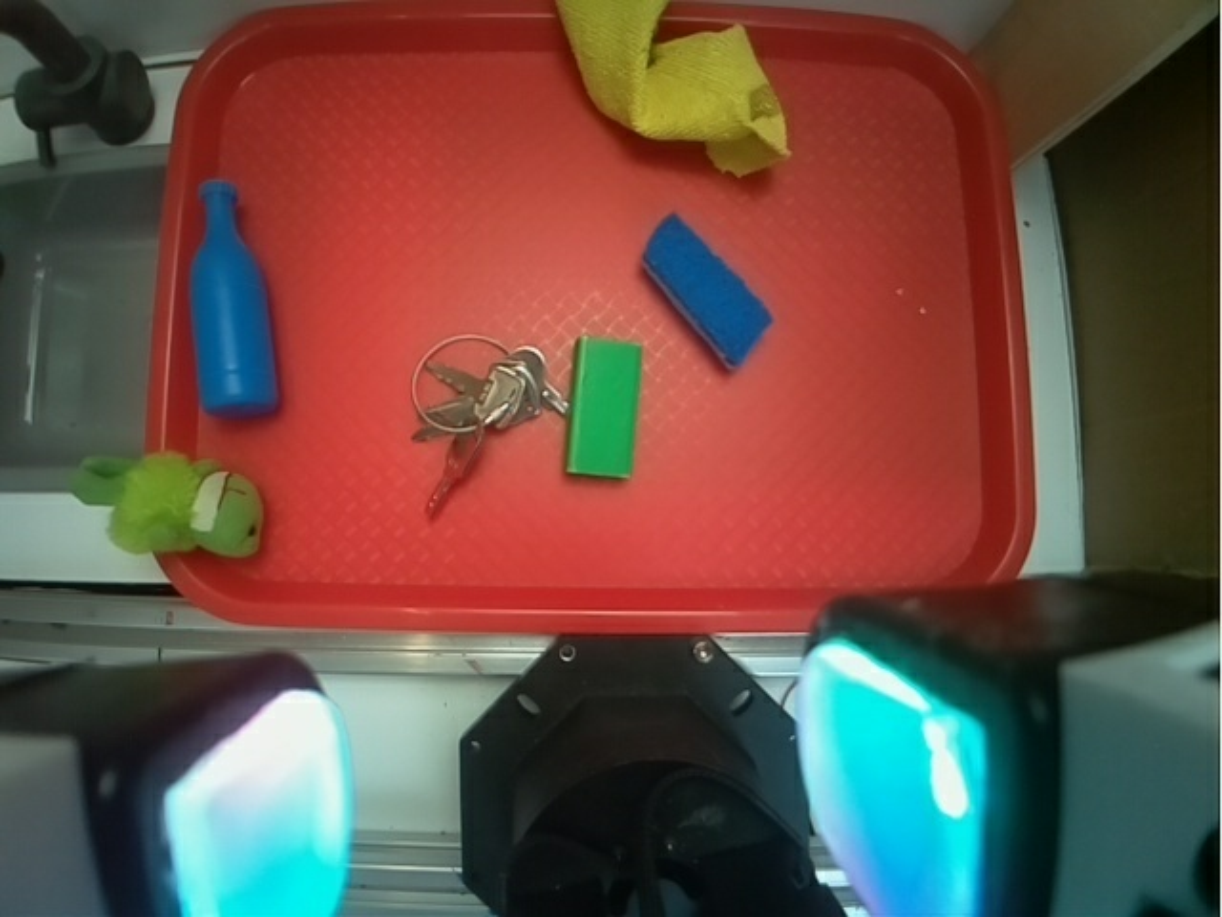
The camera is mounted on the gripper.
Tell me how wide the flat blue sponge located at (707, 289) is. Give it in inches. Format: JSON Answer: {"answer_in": 1.2}
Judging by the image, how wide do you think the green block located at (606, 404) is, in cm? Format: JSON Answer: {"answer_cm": 3.3}
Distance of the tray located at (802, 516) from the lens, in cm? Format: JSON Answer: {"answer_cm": 30.7}
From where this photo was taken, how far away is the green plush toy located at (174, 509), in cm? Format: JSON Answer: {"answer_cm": 26.3}
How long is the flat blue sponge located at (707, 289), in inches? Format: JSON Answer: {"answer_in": 2.8}
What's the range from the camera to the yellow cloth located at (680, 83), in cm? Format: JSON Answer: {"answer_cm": 29.5}
